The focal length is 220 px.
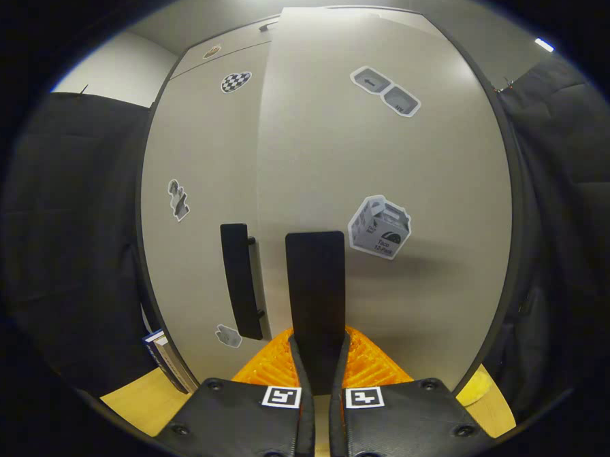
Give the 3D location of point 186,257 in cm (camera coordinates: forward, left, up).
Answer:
(26.7, 16.2, -4.3)

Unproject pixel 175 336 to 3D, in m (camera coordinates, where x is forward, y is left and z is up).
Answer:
(0.301, 0.240, -0.215)

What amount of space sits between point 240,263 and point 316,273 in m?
0.106

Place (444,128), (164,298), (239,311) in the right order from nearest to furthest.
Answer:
1. (444,128)
2. (239,311)
3. (164,298)

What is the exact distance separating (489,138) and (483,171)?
4.6 cm

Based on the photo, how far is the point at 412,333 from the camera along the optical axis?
0.192 m

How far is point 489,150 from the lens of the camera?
0.151 meters

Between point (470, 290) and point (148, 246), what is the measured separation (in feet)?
1.447

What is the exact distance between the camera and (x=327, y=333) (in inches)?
4.99

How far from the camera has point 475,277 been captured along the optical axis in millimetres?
169

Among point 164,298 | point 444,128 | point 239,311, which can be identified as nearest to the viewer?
point 444,128

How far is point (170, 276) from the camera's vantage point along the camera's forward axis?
0.280m

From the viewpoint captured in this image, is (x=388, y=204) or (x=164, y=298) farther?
(x=164, y=298)

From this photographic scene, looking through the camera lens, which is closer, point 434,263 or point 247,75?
point 434,263

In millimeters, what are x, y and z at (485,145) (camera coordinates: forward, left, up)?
(152, -180, 99)

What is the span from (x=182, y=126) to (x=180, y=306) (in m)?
0.307

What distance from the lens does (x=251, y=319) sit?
217 mm

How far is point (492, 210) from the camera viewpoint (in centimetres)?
15.8

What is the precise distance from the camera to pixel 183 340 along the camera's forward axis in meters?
0.297

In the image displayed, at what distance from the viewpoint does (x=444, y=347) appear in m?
0.184

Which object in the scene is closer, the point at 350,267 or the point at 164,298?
the point at 350,267

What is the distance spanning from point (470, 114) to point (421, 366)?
0.339 m

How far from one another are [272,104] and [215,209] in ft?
0.508
